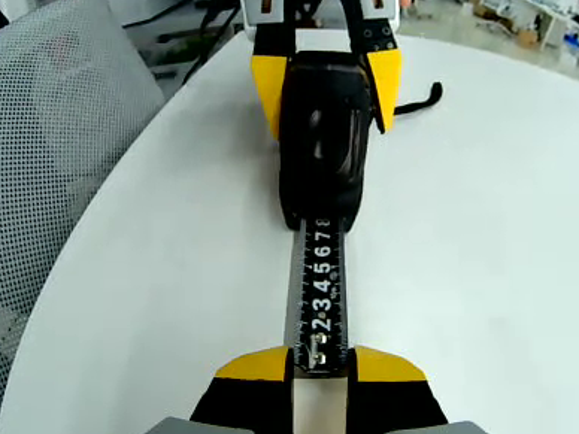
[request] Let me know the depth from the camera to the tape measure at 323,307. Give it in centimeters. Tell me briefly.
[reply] About 13.3 cm from the camera.
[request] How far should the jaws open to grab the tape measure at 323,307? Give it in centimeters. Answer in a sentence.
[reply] It's about 2.1 cm across.
